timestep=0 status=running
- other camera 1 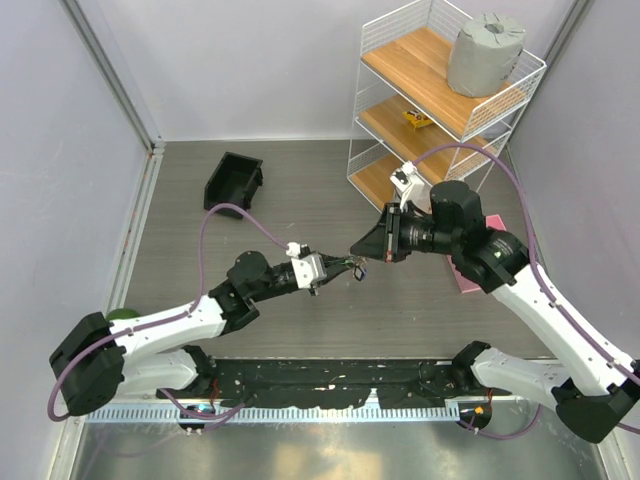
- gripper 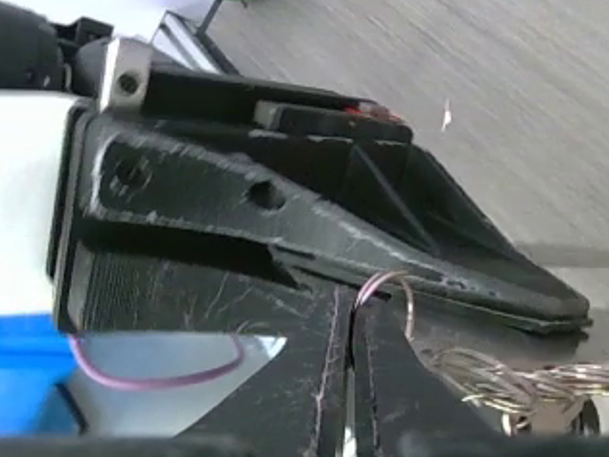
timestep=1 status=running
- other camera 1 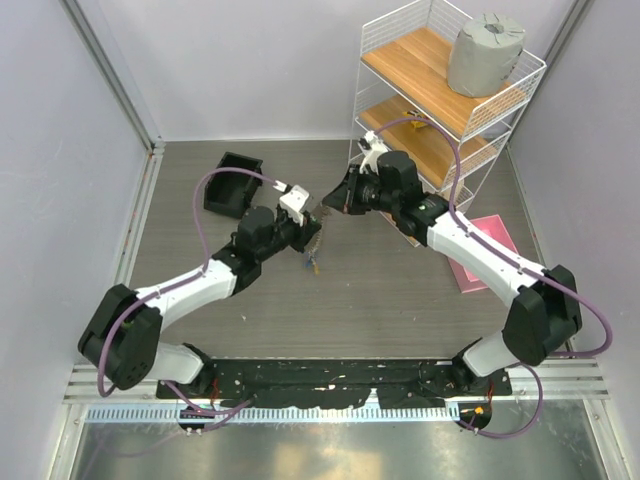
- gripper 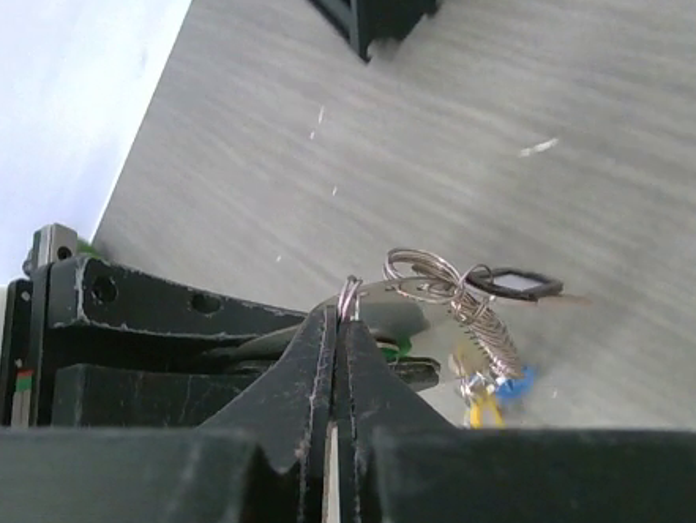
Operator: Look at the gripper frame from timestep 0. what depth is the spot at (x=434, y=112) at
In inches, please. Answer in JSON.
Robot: {"estimate_in": 21.0}
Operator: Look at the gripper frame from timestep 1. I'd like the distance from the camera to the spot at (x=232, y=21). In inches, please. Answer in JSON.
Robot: {"estimate_in": 22.6}
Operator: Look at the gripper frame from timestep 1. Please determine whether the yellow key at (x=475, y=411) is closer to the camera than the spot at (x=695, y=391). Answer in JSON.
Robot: {"estimate": false}
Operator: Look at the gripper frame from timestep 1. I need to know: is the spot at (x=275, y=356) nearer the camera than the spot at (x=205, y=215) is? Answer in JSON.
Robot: {"estimate": true}
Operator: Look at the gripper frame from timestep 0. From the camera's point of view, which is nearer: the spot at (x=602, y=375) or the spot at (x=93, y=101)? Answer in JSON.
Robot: {"estimate": "spot at (x=602, y=375)"}
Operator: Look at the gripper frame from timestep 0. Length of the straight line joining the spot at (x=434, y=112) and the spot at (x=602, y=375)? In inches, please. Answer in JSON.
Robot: {"estimate_in": 15.5}
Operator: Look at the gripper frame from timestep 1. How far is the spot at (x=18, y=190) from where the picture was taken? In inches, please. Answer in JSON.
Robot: {"estimate_in": 25.9}
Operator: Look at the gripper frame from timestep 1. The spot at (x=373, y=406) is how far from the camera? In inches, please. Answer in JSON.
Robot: {"estimate_in": 3.6}
